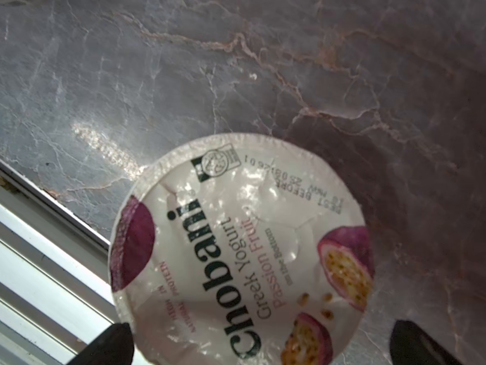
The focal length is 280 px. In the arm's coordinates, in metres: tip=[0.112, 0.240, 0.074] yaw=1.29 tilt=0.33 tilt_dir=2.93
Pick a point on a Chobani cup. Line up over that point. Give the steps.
Chobani cup: pixel (239, 265)
Where the gripper would land: (259, 340)
Error right in the image ≈ -0.007 m
Error up in the image ≈ 0.025 m
Image right, in the arm's axes = (cos(yaw), sin(yaw)) = (cos(1.29), sin(1.29)) = (0.277, 0.961)
Image up, in the arm's axes = (-sin(yaw), cos(yaw)) = (-0.961, 0.277)
Move = error right × image right + error up × image up = -0.007 × (0.277, 0.961) + 0.025 × (-0.961, 0.277) = (-0.026, 0.000) m
New position = tip + move = (0.112, 0.240) + (-0.026, 0.000) = (0.086, 0.240) m
Distance to move = √((-0.026)² + 0.000²) = 0.026 m
Lined up before the move (within 0.02 m)? 0.026 ≥ 0.02, so no
